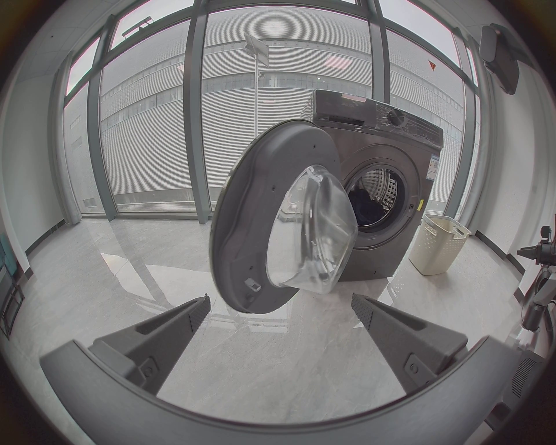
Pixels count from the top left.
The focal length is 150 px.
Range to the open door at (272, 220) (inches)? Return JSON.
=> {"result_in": 8.6}
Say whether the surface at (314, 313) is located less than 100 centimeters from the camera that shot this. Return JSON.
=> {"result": true}
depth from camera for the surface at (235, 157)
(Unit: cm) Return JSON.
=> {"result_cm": 116.0}
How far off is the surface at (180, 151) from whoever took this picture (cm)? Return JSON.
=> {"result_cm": 108.4}
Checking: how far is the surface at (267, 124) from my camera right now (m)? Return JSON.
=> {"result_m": 1.029}
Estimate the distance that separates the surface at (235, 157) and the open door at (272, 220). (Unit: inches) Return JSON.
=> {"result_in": 44.7}
